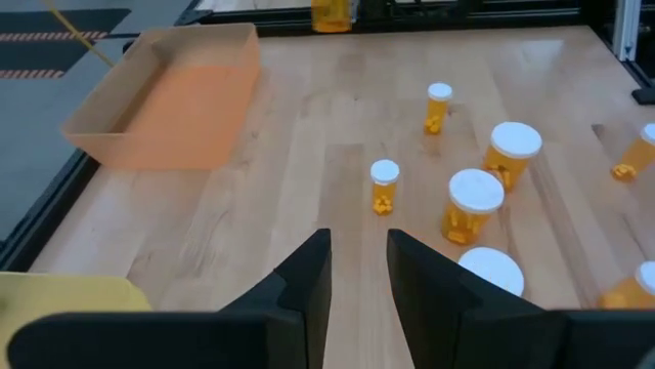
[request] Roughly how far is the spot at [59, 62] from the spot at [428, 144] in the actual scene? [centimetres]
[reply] 298 centimetres
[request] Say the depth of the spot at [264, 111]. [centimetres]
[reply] 48 centimetres
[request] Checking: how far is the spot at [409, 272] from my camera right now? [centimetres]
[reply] 8 centimetres
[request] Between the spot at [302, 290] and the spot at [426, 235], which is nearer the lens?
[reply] The spot at [302, 290]
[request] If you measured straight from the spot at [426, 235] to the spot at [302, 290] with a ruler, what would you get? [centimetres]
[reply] 29 centimetres
